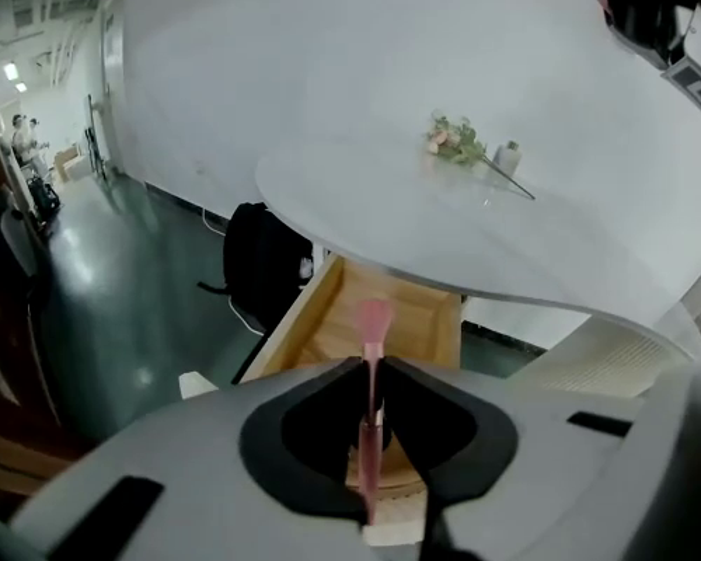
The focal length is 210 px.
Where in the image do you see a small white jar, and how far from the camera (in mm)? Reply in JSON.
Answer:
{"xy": [509, 154], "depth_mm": 387}

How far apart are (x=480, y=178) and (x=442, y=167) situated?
0.312 feet

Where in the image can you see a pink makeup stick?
(373, 320)

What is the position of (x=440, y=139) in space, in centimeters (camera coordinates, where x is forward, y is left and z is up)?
(41.0, -21.4, 33.5)

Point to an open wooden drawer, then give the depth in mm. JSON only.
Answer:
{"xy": [321, 320], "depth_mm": 379}

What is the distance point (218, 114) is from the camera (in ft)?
2.487

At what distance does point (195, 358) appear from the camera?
0.858 m

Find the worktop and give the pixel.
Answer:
(384,201)

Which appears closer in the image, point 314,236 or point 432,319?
point 314,236

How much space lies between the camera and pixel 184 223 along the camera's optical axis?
1312mm

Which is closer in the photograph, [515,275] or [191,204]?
[515,275]

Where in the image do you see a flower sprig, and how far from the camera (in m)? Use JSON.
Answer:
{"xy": [461, 146], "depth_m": 0.398}

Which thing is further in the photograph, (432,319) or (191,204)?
(191,204)

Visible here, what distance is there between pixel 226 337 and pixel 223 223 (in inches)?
30.76

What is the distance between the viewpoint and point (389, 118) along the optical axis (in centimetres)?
54.1

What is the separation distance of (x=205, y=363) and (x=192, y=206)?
45.37 inches

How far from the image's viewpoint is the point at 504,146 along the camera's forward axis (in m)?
0.389

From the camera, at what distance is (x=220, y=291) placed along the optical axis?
1.028 m

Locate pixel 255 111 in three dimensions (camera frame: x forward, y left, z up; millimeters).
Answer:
(689, 415, 693)

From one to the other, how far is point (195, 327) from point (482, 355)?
1422 millimetres

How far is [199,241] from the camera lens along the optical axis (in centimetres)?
122.9

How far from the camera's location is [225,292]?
3.340 feet
